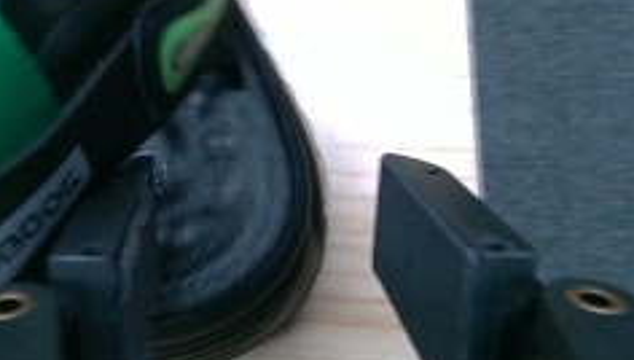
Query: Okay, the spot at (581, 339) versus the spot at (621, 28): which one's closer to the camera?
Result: the spot at (581, 339)
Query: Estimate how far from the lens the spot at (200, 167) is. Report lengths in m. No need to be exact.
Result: 0.12 meters
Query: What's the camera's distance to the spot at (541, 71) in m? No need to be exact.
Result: 0.84 meters
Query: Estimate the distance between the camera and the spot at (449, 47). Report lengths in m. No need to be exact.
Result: 0.16 meters
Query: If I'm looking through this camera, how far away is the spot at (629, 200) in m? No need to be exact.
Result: 0.81 meters
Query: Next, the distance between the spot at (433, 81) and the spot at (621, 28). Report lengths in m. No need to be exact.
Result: 0.82 meters
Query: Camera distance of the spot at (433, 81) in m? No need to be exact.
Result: 0.16 meters
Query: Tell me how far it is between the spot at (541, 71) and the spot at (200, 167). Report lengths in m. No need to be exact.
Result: 0.80 meters
